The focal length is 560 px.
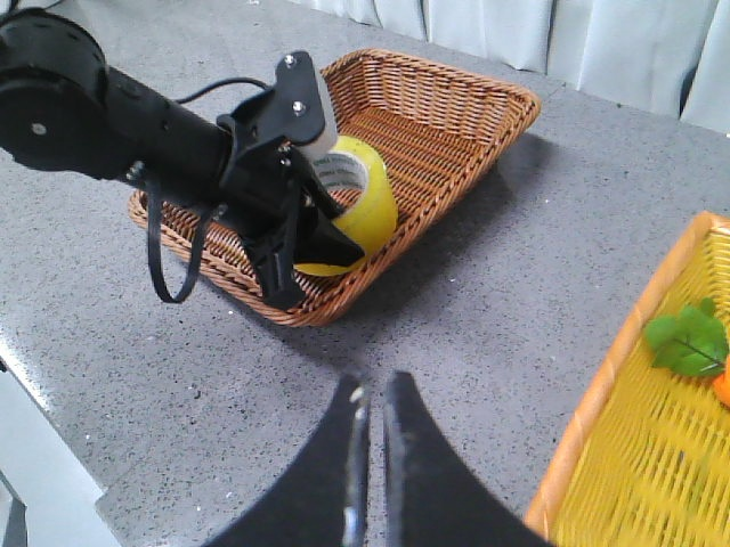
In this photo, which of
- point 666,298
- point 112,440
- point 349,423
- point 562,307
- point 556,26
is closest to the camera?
point 349,423

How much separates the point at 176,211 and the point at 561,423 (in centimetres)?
38.3

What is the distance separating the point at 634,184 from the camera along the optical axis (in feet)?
1.754

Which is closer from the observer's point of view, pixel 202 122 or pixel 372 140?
pixel 202 122

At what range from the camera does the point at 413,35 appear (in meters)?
0.781

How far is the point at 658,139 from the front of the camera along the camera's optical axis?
573mm

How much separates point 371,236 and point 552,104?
330mm

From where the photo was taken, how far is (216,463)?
0.391 metres

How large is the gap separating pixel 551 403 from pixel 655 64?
37.5cm

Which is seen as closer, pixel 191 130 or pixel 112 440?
pixel 191 130

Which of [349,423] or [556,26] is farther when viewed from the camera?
[556,26]

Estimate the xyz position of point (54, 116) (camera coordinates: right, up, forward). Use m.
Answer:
(-0.150, 0.069, 0.268)

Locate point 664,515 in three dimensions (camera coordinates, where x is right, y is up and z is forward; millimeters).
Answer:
(170, -147, 325)

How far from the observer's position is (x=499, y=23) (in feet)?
2.197

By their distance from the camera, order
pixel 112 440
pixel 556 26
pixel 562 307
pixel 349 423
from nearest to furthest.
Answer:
1. pixel 349 423
2. pixel 112 440
3. pixel 562 307
4. pixel 556 26

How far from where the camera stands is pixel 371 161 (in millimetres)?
452

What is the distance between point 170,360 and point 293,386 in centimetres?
10.9

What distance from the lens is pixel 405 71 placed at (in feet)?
2.004

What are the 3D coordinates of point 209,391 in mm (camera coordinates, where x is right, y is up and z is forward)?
(-123, -100, 432)

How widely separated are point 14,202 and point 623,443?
25.56 inches

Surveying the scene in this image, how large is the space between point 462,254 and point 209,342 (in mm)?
230

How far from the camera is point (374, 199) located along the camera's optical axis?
0.434 m

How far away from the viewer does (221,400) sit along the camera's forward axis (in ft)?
1.393
